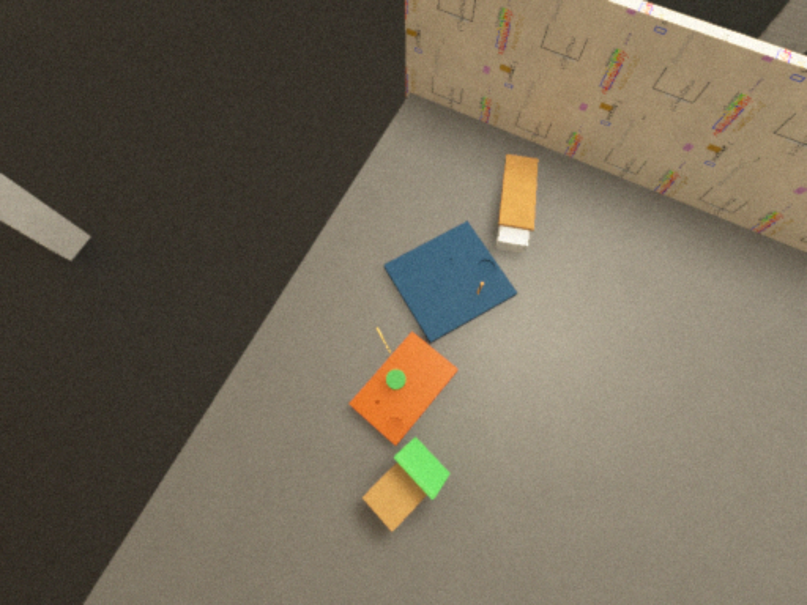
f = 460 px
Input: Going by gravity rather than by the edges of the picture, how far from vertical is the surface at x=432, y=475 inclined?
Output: 25°
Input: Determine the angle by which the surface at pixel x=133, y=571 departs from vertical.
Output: 90°
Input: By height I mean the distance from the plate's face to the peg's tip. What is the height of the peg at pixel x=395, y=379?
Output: 14 mm
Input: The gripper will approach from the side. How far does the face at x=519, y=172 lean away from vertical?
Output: 77°
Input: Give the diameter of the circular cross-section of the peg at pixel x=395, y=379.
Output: 33 mm
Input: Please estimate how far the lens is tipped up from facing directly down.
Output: 19°
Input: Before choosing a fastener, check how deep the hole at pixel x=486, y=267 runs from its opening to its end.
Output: 7 mm
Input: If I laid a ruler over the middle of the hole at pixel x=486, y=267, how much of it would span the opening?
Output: 33 mm
